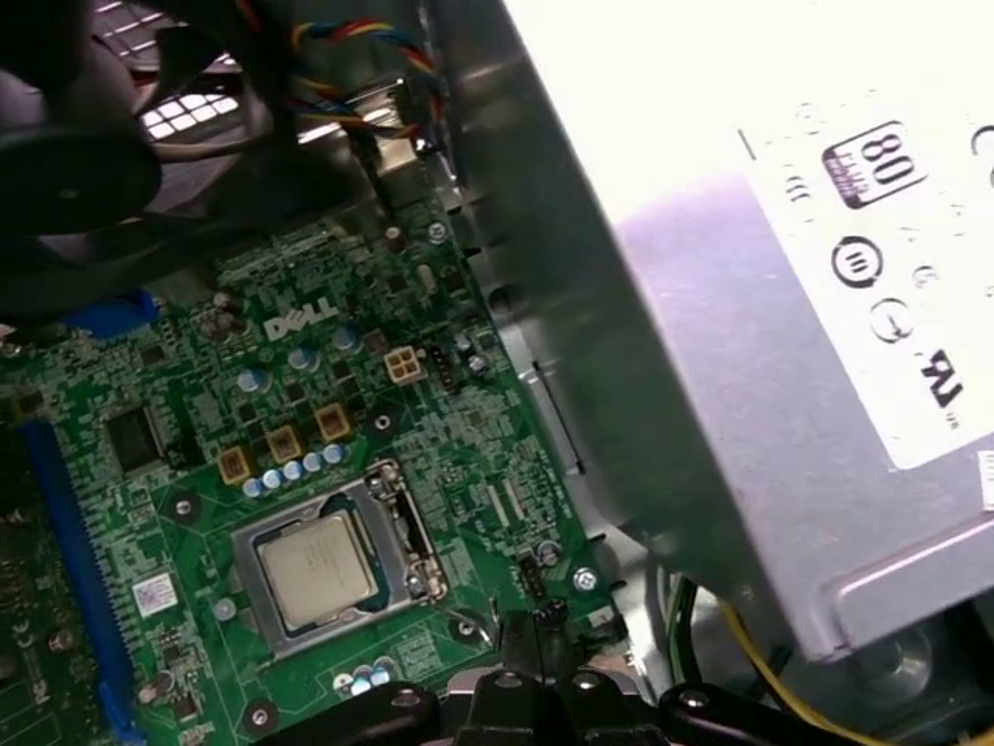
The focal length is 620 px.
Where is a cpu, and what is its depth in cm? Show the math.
Location: (314, 568)
Opposite edges: (297, 522), (336, 617)
Span in pixels = sqrt((336 - 297)^2 + (617 - 522)^2) = 103 px
Real span: about 3.4 cm
Depth = focal length * real span / span in pixels = 620 * 3.4 / 103 = 20.5 cm
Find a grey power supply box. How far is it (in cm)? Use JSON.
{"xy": [806, 311], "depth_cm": 7.5}
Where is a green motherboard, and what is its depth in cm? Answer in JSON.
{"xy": [171, 404], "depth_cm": 21.8}
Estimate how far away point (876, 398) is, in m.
0.07
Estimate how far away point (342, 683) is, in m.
0.20
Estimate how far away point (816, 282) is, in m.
0.07
